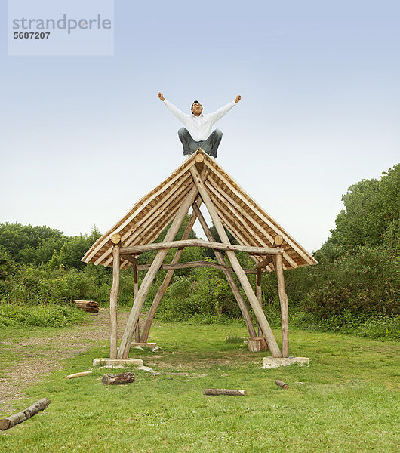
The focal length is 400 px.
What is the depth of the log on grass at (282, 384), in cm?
604.1
